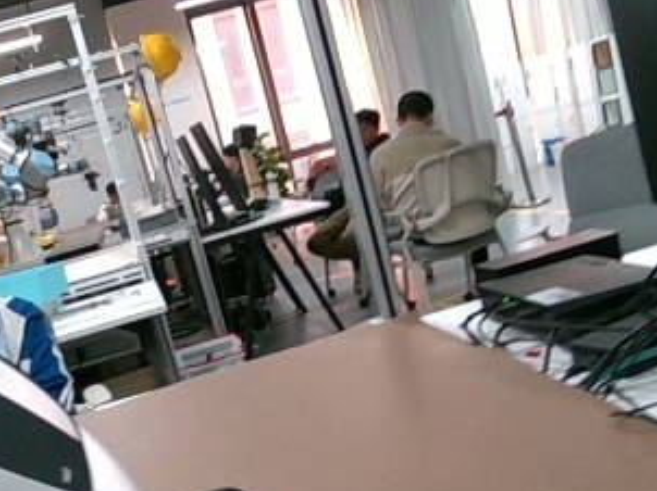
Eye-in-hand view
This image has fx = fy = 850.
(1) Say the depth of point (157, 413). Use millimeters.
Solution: Around 1240 millimeters
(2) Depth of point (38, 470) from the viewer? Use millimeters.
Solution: Around 285 millimeters
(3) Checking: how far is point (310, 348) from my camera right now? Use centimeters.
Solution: Around 140.9 centimeters
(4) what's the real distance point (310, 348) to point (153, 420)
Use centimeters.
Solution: Around 31.6 centimeters
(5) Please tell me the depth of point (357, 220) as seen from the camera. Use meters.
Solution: Around 1.437 meters
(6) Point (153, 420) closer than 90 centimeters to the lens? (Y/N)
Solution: N
